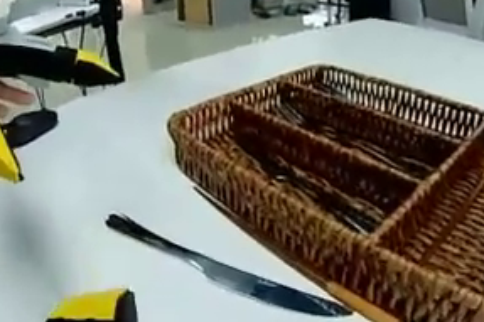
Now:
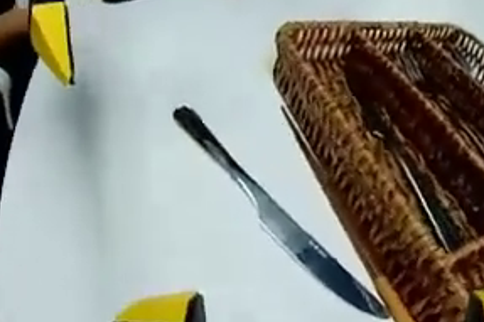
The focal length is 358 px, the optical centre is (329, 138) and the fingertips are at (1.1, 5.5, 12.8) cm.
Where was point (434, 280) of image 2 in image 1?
[369, 261]
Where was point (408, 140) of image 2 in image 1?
[309, 172]
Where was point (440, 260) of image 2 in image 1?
[364, 241]
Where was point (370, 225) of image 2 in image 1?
[301, 247]
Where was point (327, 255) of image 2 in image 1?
[277, 284]
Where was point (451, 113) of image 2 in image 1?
[338, 137]
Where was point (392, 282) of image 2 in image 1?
[341, 283]
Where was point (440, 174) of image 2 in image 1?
[345, 186]
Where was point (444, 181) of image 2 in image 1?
[350, 190]
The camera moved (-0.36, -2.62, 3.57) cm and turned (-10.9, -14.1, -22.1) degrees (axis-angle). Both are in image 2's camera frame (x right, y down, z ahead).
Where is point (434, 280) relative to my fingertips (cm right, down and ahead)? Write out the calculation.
Same point in image 1: (369, 261)
Lens distortion: too large to triangulate
Estimated depth ≈ 17.0 cm
Right of the camera ≈ 5.4 cm
Down from the camera ≈ 7.4 cm
Offset = (right, down, depth) - fingertips = (5.4, 7.4, 17.0) - (1.1, 5.5, 12.8) = (4.3, 1.9, 4.2) cm
Between the fingers? no
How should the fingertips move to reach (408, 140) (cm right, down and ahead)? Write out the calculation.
Same point in image 1: (309, 172)
Lens distortion: small
With the camera's turn undone = (309, 172) rotated by (10.9, 14.1, 22.1) degrees = (398, 112)
Parallax in y = 112 - 140 = -28 px
Pixels from centre = 112 - 138 = -26 px
Depth = (focal length * move down - pixels from centre * move ahead) / parallax = (358 * (-2.62) - (-26) * 3.57) / (-28) = (-937.96 - (-92.82)) / (-28) = -845.14 / (-28) = 30.2 cm
Right of the camera = (x - centre x) * depth / focal length = (408 - 329) * 30.2 / 358 = 6.7 cm
Down from the camera = (y - centre y) * depth / focal length = (140 - 138) * 30.2 / 358 = 0.2 cm
Offset = (right, down, depth) - fingertips = (6.7, 0.2, 30.2) - (1.1, 5.5, 12.8) = (5.6, -5.3, 17.4) cm
Between the fingers? no
